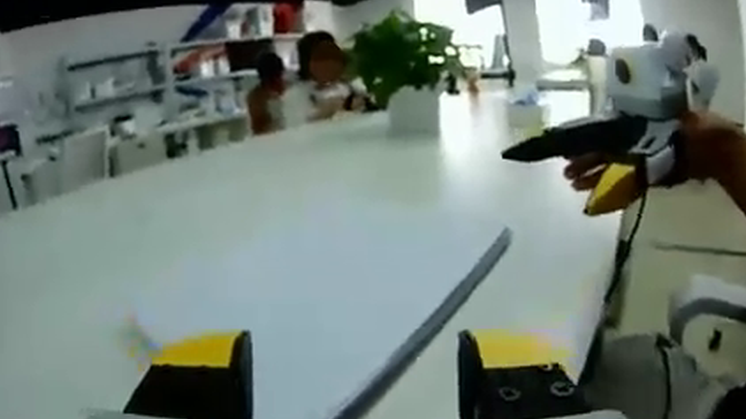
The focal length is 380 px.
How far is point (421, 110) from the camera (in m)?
0.939
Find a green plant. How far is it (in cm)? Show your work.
Pixel: (396, 53)
Edges: (354, 74), (451, 34)
Size in the image = sqrt((451 - 354)^2 + (74 - 34)^2) = 105 px
Real size: about 27.0 cm
Distance from the camera = focal length * real size / size in the image = 380 * 27.0 / 105 = 97.7 cm
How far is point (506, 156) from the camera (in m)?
0.335
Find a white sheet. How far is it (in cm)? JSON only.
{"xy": [345, 285], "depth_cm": 28.6}
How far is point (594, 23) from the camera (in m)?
2.464
